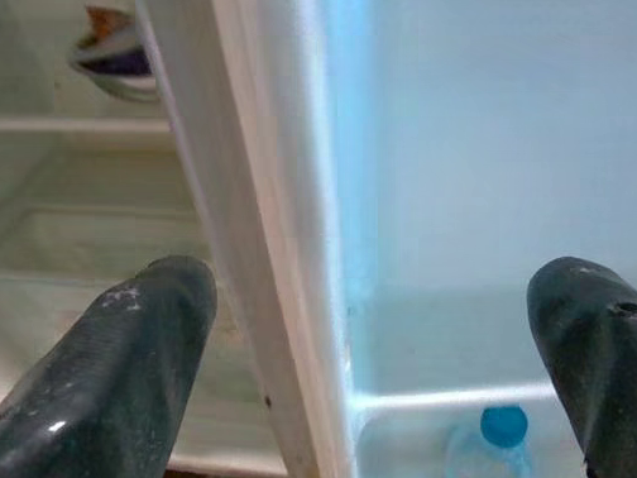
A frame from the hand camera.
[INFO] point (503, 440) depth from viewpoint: 14.2 inches.
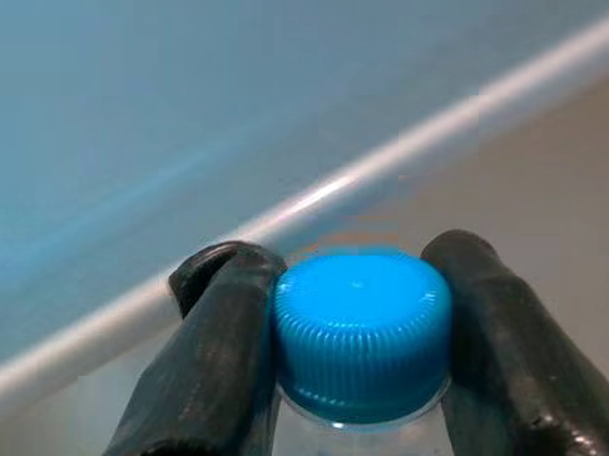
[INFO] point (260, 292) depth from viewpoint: 3.1 inches.
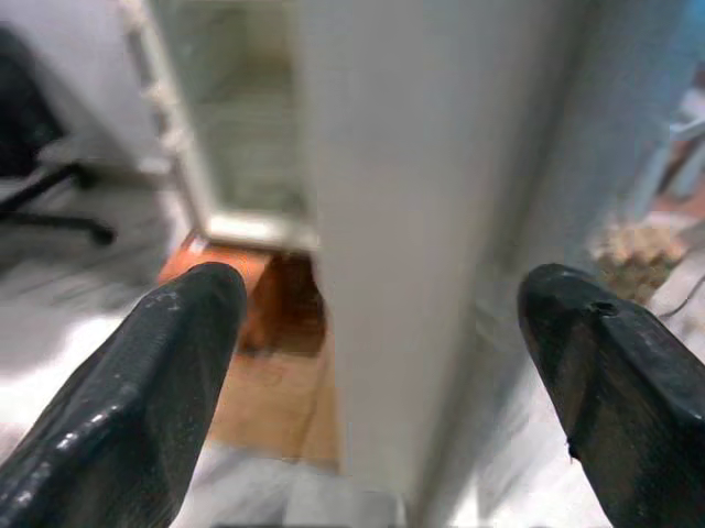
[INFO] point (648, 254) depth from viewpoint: 31.5 inches.
